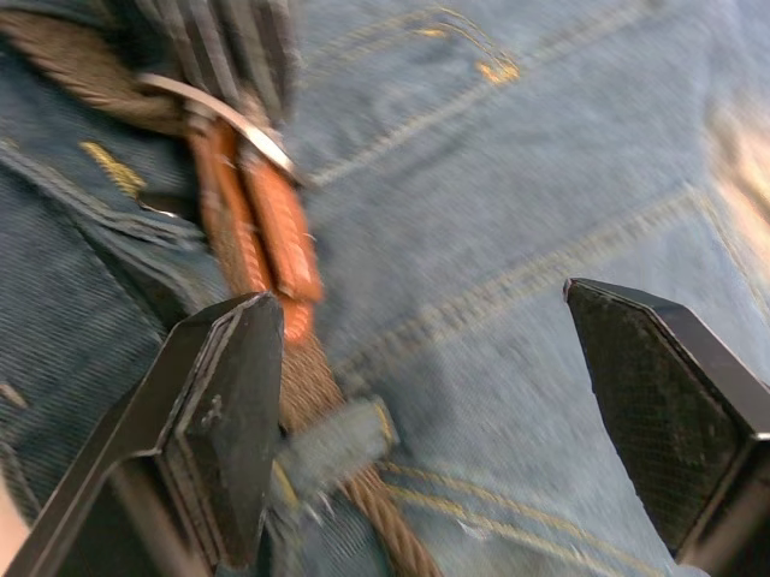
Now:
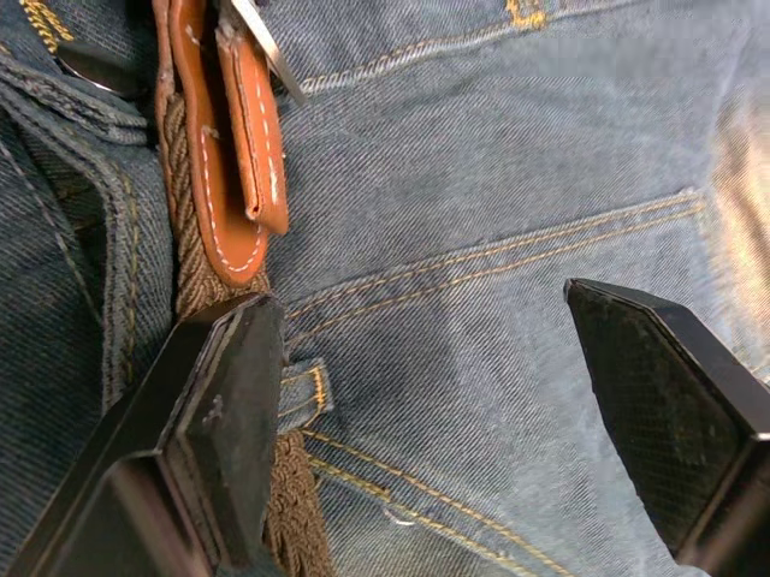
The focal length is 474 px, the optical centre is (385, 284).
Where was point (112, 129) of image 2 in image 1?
[184, 242]
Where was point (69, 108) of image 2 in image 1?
[151, 235]
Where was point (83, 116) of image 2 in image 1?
[162, 237]
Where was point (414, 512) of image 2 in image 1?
[488, 524]
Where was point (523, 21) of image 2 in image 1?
[499, 78]
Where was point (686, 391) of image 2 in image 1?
on the gripper
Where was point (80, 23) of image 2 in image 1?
[150, 171]
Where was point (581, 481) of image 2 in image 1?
hidden
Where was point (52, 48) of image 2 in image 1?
[133, 195]
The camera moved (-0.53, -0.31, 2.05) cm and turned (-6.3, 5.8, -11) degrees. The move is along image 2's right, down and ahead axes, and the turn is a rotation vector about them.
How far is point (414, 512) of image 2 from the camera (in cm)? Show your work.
Match in image 1: (488, 524)
Lens distortion: small
With the camera's turn undone = (488, 524) rotated by (6.3, -5.8, 11) degrees = (395, 469)
Shift in y = 469 - 512 = -43 px
Pixels from centre = 469 - 284 = 185 px
Depth = (focal length × move down - pixels from centre × move ahead) / shift = (474 × (-0.31) - 185 × 2.05) / (-43) = (-146.94 - 379.25) / (-43) = -526.19 / (-43) = 12.2 cm
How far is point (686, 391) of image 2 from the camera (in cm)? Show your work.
Match in image 1: it moves with the camera, so can't triangulate
Depth ≈ 6.5 cm
